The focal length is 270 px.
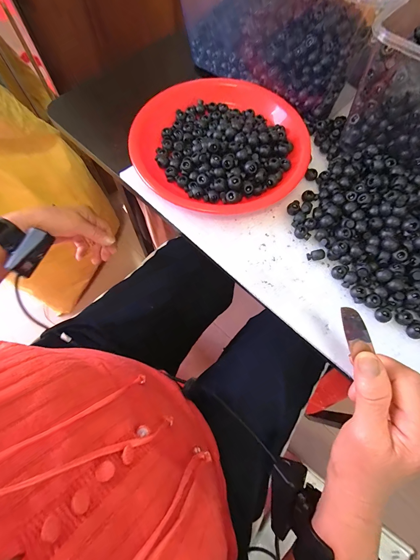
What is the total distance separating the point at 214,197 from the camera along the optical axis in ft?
1.079

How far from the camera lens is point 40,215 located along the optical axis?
404mm

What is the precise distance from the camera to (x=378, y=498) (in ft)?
0.673

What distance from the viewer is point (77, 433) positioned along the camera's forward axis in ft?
0.658

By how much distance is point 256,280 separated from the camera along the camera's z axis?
12.12 inches

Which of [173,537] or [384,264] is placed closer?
[173,537]

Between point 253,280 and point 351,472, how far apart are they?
0.189m

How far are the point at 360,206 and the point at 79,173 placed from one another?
2.518 ft

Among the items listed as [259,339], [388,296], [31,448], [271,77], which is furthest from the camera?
[259,339]

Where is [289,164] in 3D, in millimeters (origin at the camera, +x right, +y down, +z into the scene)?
(101, -147, 346)

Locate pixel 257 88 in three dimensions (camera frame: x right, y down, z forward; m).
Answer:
(0.069, -0.277, 0.393)

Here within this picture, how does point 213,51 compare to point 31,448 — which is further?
point 213,51

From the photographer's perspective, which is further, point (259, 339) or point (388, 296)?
point (259, 339)

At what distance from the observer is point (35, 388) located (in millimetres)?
209

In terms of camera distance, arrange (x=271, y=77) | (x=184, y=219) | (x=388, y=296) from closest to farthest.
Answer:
(x=388, y=296)
(x=184, y=219)
(x=271, y=77)

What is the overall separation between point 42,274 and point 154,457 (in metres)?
0.844

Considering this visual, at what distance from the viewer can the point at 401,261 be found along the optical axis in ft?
0.959

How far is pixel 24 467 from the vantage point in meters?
0.171

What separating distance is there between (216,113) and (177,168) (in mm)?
112

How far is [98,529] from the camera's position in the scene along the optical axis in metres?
0.164

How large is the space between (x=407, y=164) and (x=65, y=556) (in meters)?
0.457

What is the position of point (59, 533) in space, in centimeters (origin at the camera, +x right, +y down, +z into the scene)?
(-8.6, 14.5, 15.5)

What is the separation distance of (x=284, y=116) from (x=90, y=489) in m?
0.455
